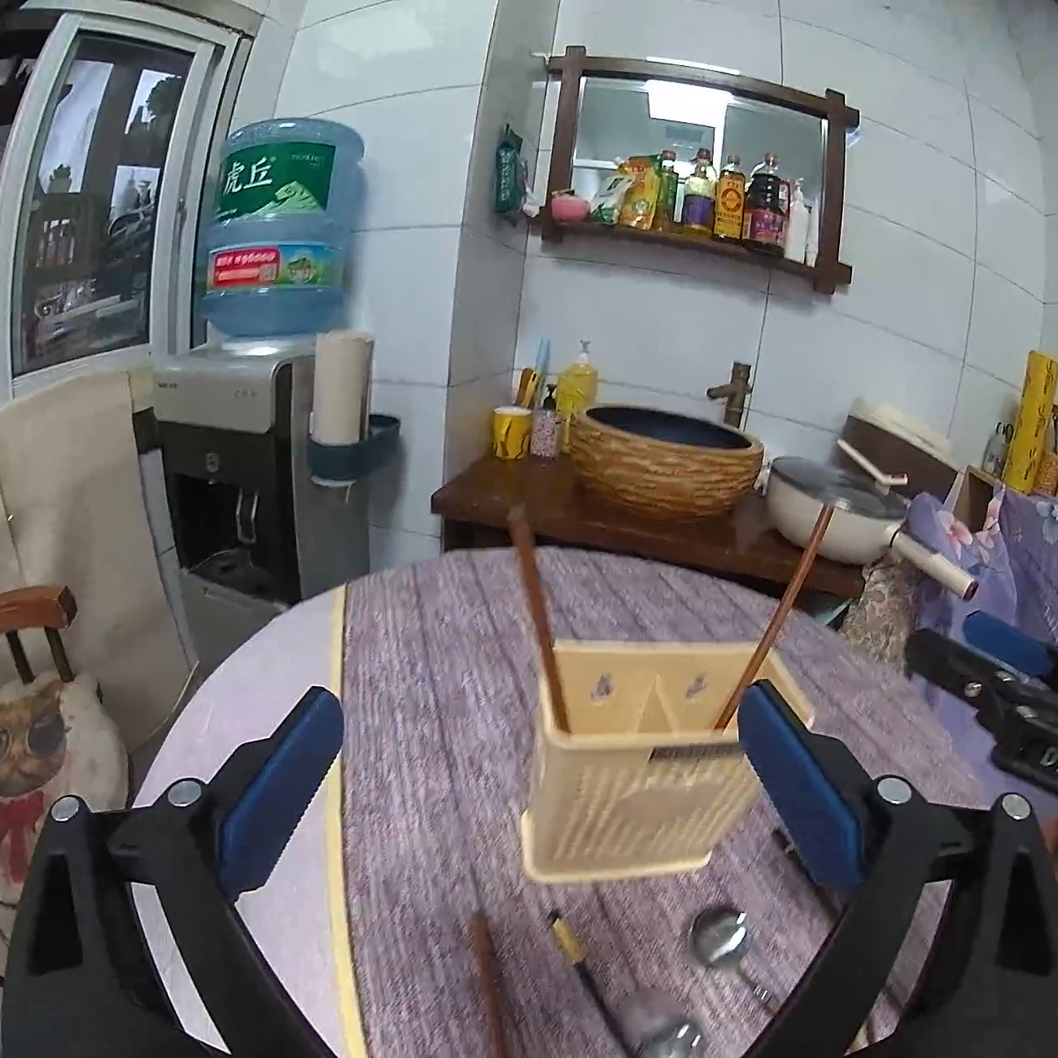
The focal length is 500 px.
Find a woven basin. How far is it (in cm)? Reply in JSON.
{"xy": [662, 465], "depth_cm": 78.8}
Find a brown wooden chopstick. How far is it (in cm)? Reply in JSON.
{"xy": [821, 523], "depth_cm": 26.8}
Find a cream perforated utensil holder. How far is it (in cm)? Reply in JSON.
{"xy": [636, 791], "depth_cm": 22.7}
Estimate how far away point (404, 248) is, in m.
0.76
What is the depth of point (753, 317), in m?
1.02
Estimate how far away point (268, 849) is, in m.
0.07
